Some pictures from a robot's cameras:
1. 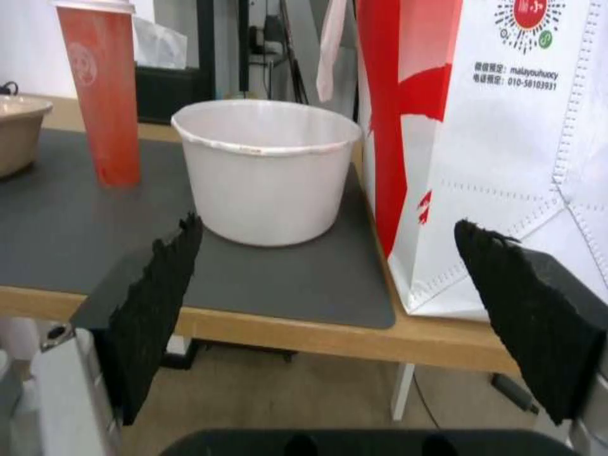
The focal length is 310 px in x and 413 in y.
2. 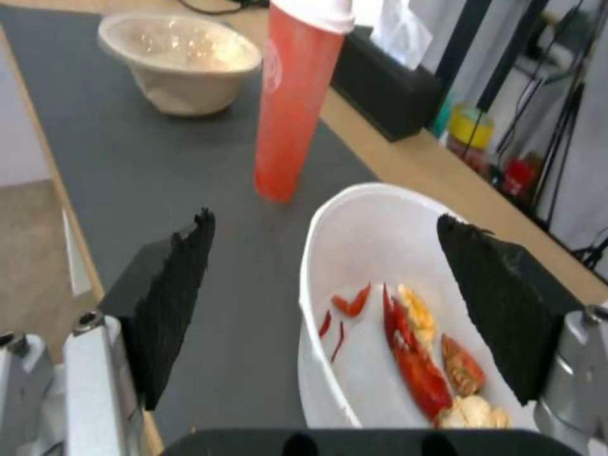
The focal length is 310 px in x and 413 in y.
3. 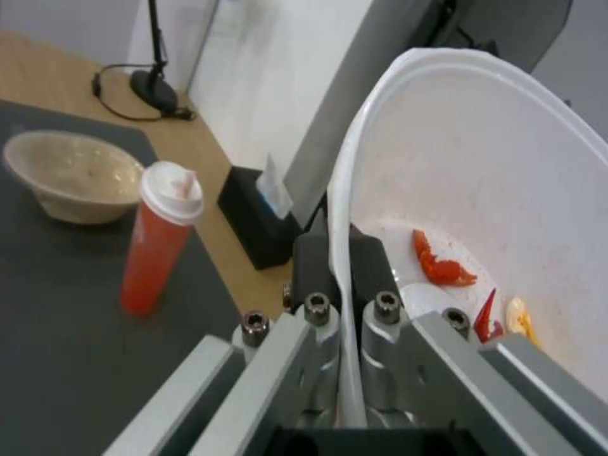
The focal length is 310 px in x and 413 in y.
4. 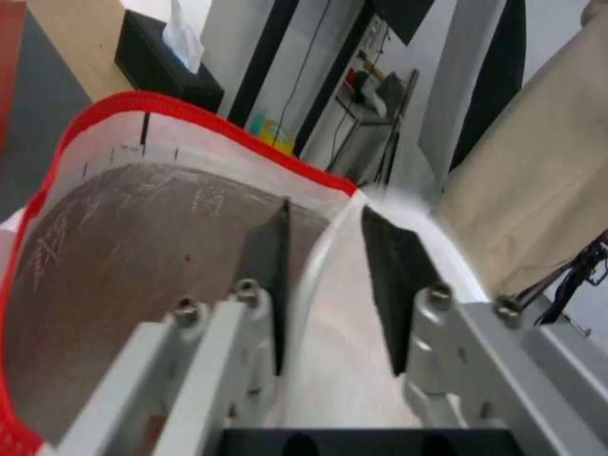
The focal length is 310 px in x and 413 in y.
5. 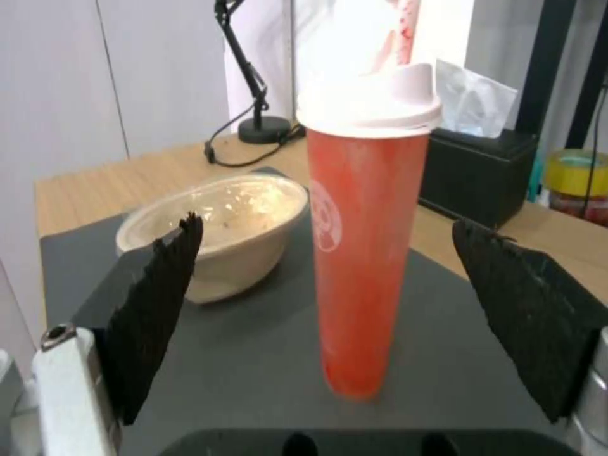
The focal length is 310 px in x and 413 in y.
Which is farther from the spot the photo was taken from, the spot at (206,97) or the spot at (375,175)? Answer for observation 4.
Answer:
the spot at (375,175)
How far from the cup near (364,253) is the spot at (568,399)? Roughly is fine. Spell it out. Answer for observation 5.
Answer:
one hundred nineteen millimetres
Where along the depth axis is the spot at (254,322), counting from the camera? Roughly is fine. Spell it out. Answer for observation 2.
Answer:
three hundred two millimetres
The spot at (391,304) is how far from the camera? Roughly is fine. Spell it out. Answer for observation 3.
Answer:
eighty-nine millimetres
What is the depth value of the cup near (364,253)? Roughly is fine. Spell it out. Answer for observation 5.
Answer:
one hundred eighty-nine millimetres
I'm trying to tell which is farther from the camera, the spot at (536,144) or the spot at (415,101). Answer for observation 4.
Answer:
the spot at (415,101)
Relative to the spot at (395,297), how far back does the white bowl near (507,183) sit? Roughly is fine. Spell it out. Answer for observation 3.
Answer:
one hundred twelve millimetres
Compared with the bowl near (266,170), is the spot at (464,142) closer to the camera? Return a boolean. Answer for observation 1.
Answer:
true
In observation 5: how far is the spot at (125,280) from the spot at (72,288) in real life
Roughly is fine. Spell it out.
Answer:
three hundred sixty-two millimetres
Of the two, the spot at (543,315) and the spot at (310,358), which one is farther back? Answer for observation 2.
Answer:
the spot at (310,358)
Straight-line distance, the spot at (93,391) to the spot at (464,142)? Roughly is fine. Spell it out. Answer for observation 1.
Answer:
two hundred forty-one millimetres
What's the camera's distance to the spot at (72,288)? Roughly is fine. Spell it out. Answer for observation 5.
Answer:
three hundred sixty-five millimetres
